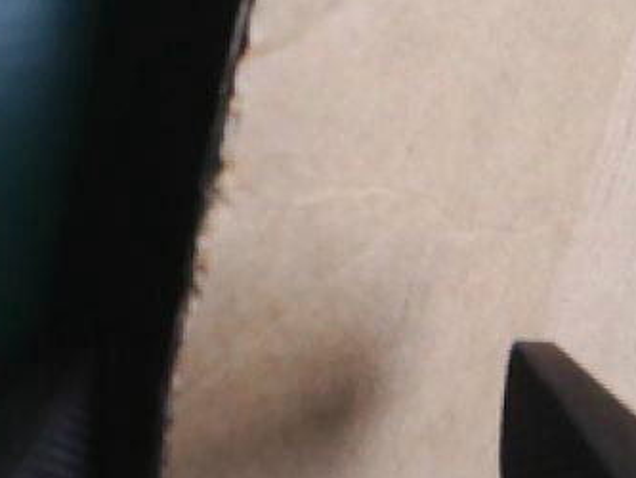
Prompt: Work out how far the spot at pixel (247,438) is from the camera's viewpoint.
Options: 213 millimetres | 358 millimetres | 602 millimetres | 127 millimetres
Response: 127 millimetres

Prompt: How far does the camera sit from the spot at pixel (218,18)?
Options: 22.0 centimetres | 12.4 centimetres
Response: 12.4 centimetres

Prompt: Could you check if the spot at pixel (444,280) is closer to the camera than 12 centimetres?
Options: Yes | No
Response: No

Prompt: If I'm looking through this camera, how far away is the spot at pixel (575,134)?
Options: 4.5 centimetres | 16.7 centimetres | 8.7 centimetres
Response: 16.7 centimetres

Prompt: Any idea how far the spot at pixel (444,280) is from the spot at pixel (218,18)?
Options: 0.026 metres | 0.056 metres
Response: 0.056 metres

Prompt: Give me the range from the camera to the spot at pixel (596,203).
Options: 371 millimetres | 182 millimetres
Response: 182 millimetres

